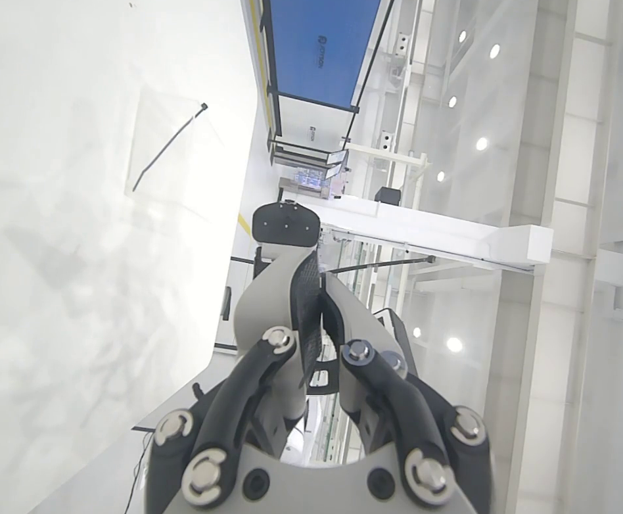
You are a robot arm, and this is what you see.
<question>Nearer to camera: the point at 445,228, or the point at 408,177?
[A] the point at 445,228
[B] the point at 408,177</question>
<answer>A</answer>
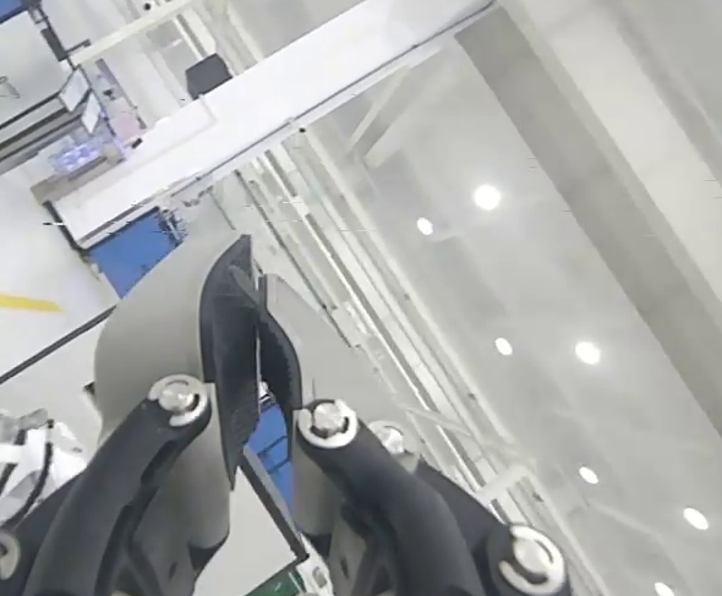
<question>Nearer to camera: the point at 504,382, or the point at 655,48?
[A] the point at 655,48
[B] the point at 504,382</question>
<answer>A</answer>
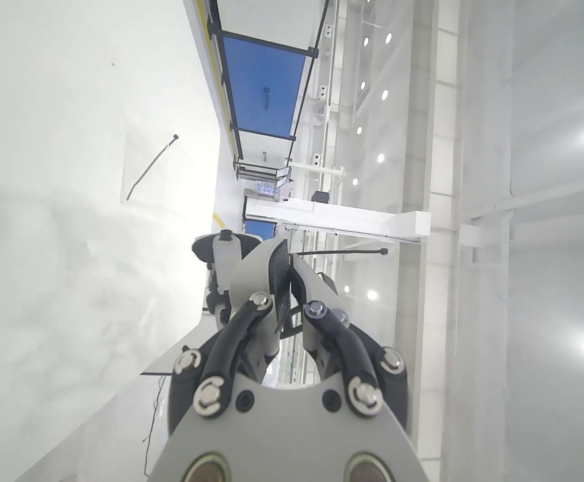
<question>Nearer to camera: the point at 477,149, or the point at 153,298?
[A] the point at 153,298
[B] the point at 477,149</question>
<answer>A</answer>
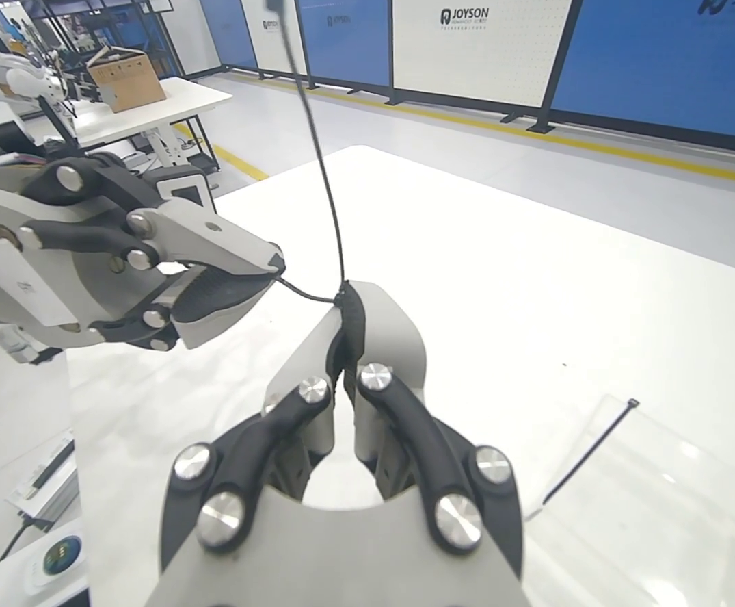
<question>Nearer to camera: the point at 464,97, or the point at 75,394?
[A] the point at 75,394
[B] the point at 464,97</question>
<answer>A</answer>
